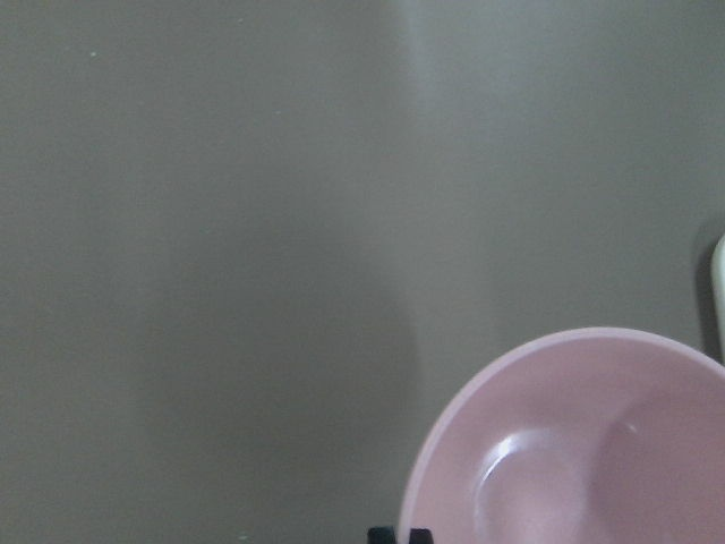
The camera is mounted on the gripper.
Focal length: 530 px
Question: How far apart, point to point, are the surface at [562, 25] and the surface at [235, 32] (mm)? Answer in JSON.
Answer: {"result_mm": 198}

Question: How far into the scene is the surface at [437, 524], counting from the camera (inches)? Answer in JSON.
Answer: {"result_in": 7.7}

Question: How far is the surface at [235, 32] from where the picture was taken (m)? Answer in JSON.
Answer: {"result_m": 0.281}

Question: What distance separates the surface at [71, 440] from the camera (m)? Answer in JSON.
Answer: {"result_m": 0.231}

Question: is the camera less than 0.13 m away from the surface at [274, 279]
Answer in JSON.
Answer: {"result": false}

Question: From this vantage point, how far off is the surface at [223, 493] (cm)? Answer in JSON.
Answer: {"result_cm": 24.0}

